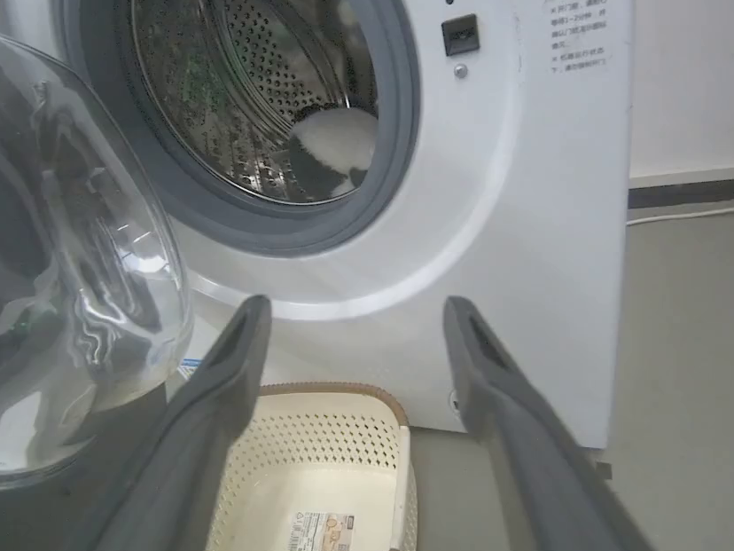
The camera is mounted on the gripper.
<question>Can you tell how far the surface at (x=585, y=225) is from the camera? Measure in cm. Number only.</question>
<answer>32.7</answer>
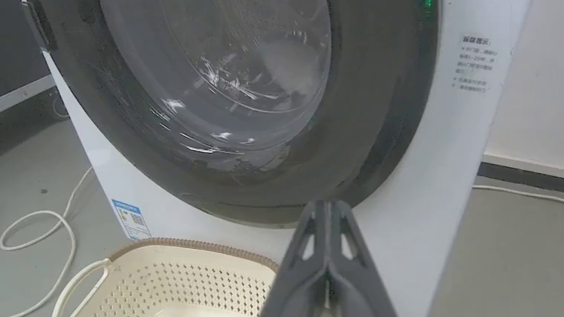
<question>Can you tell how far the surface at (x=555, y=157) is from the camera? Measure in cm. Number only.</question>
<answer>80.0</answer>
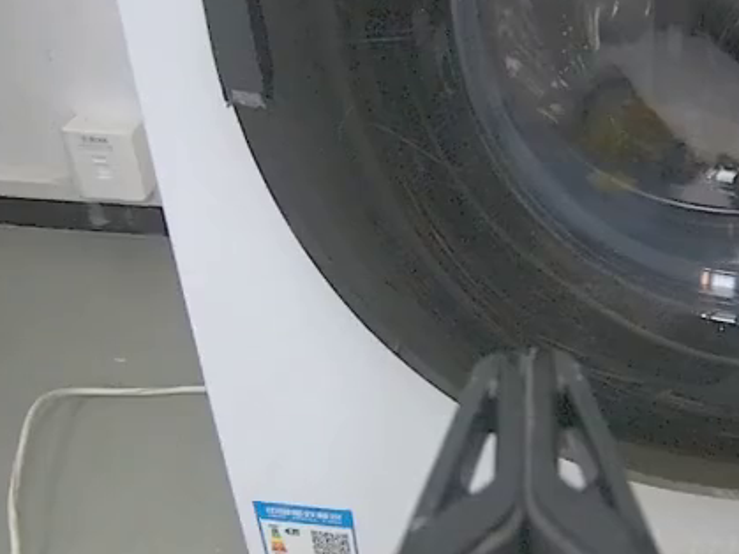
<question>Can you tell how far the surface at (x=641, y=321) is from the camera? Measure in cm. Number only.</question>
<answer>41.1</answer>
